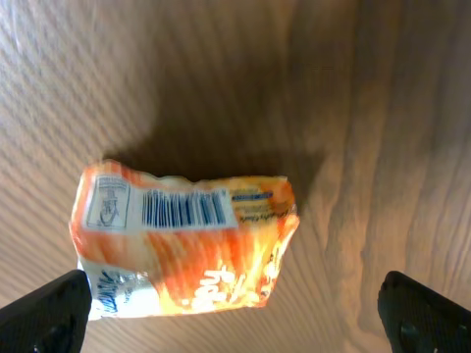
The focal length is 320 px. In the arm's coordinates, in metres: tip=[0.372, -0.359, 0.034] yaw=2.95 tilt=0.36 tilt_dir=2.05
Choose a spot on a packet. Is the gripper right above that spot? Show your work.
Packet: pixel (181, 240)
Where the gripper would land: (226, 282)
Gap right in the image: about -0.012 m
Gap up in the image: about 0.012 m
Image right, in the arm's axes = (cos(yaw), sin(yaw)) = (cos(2.95), sin(2.95)) = (-0.982, 0.190)
Image up, in the arm's axes = (-sin(yaw), cos(yaw)) = (-0.190, -0.982)
Move = gap right * image right + gap up * image up = -0.012 * (-0.982, 0.190) + 0.012 * (-0.190, -0.982) = (0.010, -0.014) m
Target = tip + move = (0.372, -0.359) + (0.010, -0.014) = (0.382, -0.373) m
Length of the move = sqrt(0.010^2 + (-0.014)^2) = 0.017 m
Lined up (within 0.02 m)? 0.017 < 0.02, so yes
